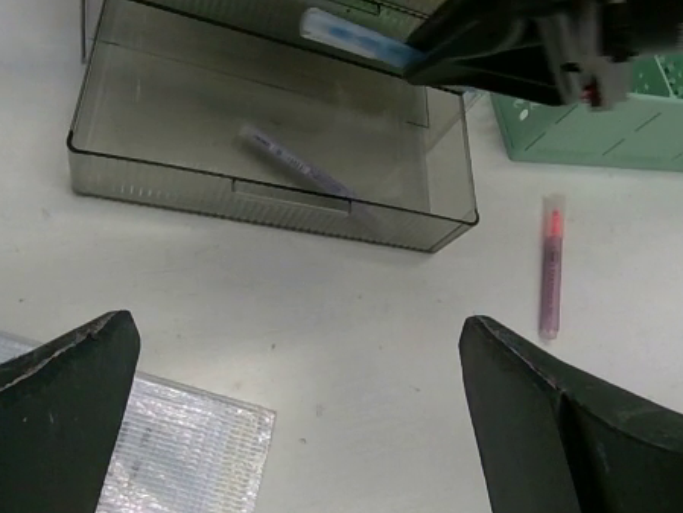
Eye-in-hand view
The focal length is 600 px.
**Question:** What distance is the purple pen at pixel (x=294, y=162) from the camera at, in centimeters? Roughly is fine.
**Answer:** About 41 cm from the camera.

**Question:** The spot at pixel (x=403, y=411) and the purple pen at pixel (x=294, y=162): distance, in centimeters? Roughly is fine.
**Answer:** Around 18 cm, point to point.

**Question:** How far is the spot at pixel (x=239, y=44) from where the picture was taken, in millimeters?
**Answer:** Maybe 408 mm.

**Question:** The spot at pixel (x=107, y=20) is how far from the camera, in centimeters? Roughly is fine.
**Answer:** Approximately 35 cm.

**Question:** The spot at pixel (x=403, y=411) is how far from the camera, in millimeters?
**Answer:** About 363 mm from the camera.

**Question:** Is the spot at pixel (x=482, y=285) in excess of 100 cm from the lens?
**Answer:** No

